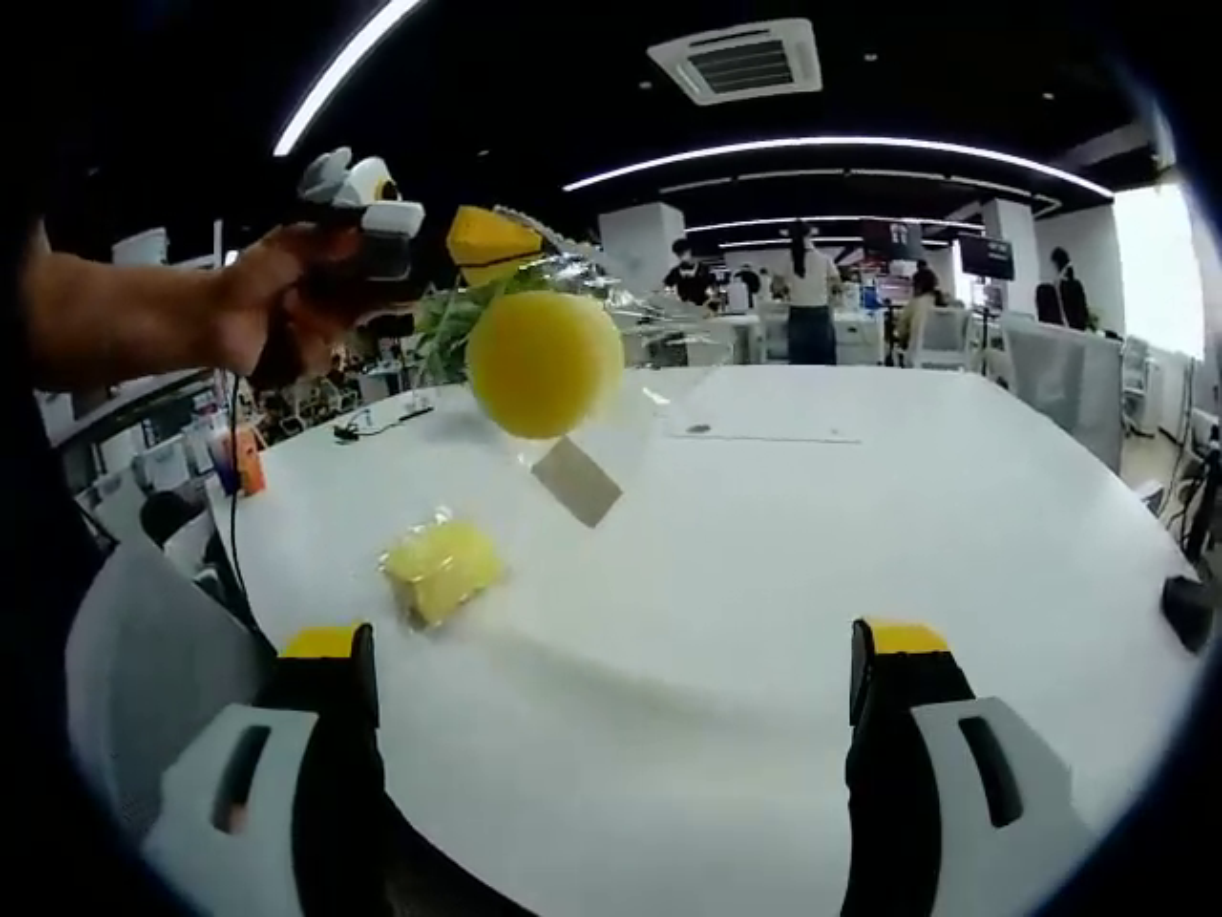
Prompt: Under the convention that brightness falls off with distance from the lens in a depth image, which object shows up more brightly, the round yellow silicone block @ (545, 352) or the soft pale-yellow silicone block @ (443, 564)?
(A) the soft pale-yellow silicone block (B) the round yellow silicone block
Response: B

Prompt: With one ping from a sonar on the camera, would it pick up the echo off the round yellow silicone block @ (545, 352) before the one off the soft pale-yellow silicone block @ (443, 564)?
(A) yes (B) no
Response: A

